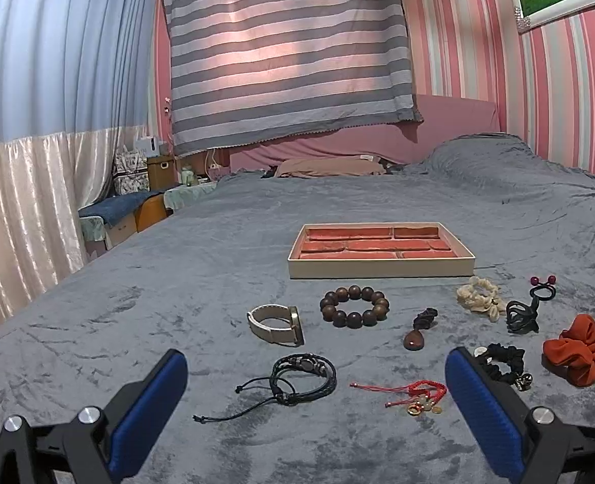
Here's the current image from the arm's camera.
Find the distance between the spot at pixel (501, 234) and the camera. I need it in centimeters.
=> 69.9 cm
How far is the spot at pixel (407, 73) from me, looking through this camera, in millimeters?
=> 1757 mm
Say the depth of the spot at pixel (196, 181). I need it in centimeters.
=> 222.1 cm
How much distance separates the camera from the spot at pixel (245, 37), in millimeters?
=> 1876 mm
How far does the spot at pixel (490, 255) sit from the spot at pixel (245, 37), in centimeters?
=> 212.4 cm
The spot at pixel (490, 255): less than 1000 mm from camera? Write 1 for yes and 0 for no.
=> 1
